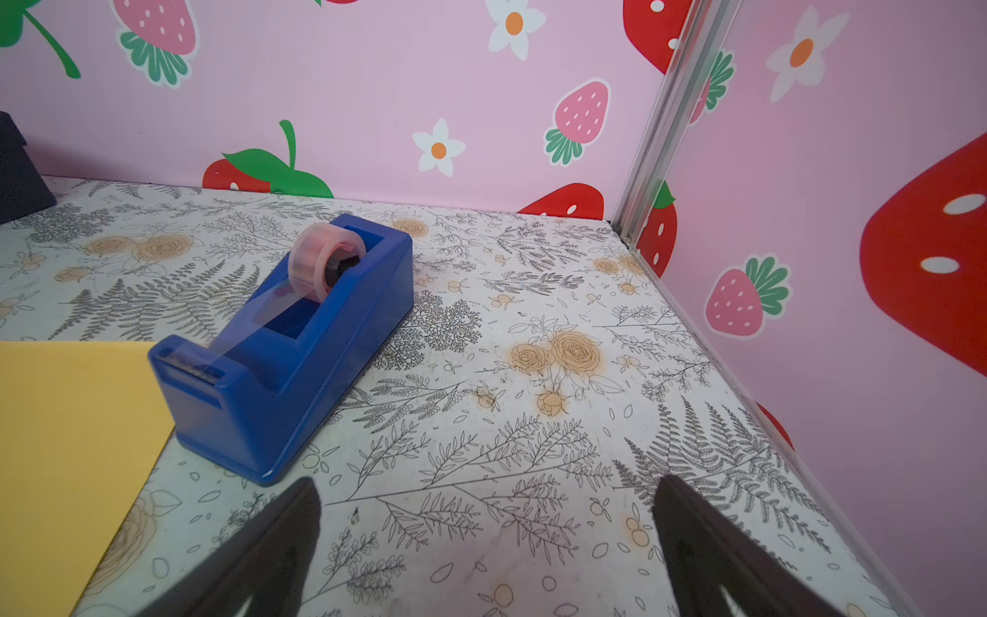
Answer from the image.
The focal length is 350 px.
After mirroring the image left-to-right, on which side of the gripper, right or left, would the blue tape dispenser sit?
Right.
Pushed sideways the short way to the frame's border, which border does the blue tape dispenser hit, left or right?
Left.
